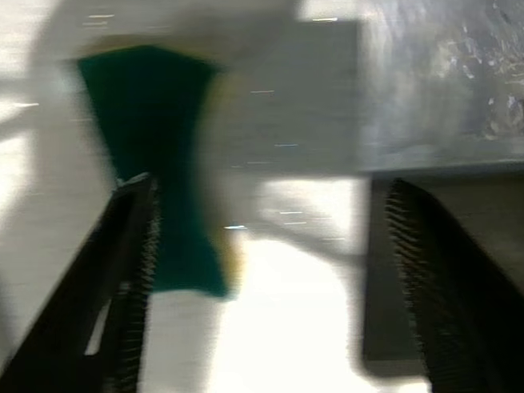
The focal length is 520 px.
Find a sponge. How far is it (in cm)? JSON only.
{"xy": [150, 82], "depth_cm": 16.8}
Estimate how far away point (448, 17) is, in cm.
17.5
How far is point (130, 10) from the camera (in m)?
0.16
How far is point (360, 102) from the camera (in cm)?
18.3
